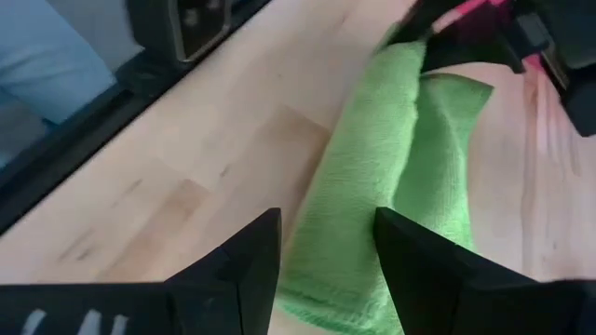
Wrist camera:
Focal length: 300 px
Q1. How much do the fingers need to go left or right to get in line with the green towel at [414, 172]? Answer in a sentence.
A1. To be in line with the green towel at [414, 172], the fingertips should slide 4.7 cm right.

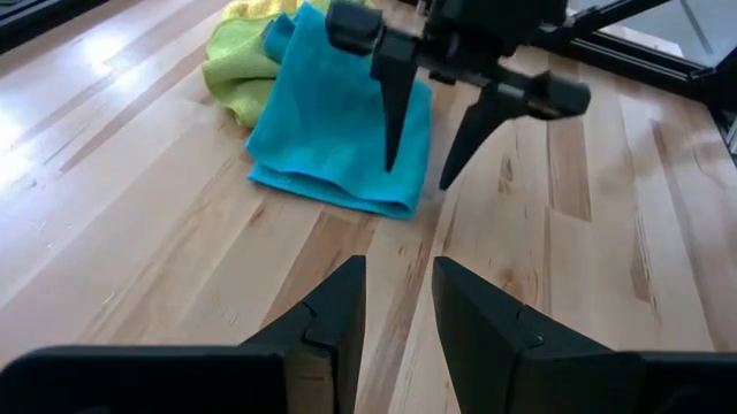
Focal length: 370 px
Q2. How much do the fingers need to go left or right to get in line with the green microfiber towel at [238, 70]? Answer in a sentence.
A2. To be in line with the green microfiber towel at [238, 70], the fingertips should slide 12.1 cm left.

